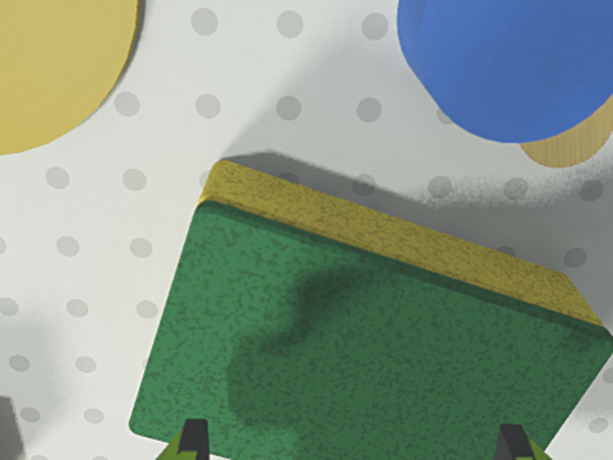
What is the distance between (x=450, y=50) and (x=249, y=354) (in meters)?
0.086

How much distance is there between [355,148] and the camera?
17.1 centimetres

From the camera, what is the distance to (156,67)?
16.2 cm

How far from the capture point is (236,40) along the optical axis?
15.9cm

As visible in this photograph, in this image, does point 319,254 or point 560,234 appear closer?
point 319,254

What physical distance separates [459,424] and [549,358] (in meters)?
0.030

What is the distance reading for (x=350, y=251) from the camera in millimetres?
148

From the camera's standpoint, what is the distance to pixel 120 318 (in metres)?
0.195

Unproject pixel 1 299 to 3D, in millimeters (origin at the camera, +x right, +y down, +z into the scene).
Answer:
(-92, 21, 192)

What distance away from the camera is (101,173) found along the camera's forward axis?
0.174m

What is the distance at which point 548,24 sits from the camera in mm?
124

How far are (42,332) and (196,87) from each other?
9.3 centimetres

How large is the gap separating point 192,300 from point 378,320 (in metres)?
0.045

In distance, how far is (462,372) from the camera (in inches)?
6.33

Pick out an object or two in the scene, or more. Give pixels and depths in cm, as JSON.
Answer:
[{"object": "cylinder", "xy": [519, 60], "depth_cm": 12.7}, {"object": "sponge", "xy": [356, 334], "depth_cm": 15.6}]

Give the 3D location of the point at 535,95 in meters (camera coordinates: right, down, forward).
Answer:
(0.047, -0.028, 0.130)

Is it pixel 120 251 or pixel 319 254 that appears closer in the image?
pixel 319 254
